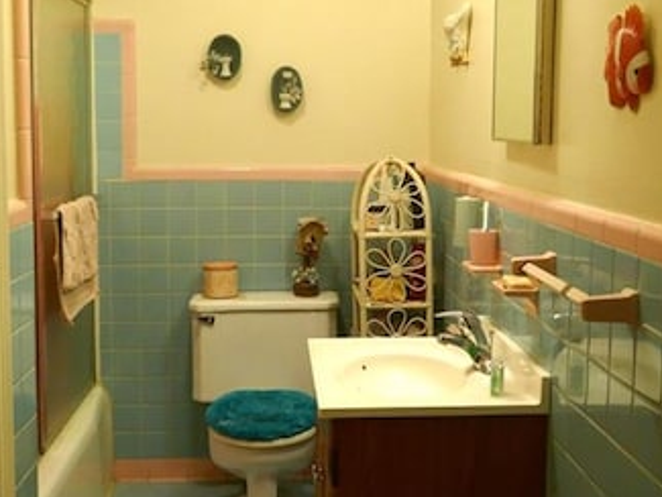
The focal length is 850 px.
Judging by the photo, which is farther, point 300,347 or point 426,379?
point 300,347

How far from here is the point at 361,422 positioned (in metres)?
1.85

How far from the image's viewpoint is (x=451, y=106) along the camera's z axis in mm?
2910

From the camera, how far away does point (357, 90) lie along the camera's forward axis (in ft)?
10.9

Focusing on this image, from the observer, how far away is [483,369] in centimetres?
216

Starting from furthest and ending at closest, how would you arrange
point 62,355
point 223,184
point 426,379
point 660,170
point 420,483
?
1. point 223,184
2. point 62,355
3. point 426,379
4. point 420,483
5. point 660,170

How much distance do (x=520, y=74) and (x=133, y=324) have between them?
203cm

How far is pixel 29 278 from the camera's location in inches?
81.5

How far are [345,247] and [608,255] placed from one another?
197cm

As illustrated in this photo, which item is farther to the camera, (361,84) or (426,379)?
(361,84)

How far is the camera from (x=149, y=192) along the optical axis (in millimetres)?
3317

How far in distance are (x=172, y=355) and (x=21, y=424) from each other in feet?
4.61

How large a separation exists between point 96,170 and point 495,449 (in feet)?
6.70

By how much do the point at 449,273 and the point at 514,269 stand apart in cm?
100

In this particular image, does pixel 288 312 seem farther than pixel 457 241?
Yes

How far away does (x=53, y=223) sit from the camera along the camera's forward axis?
8.52 feet

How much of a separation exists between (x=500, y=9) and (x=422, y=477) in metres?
1.17

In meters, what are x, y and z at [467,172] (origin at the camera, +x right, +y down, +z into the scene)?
(0.43, -0.24, 2.66)

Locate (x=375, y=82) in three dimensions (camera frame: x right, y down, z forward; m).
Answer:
(0.18, -0.66, 3.34)

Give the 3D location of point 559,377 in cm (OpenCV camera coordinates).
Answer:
(47, 27, 177)

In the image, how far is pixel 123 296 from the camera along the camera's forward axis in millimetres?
3369

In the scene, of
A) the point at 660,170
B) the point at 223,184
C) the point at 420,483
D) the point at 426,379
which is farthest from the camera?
the point at 223,184

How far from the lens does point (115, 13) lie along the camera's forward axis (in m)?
3.23
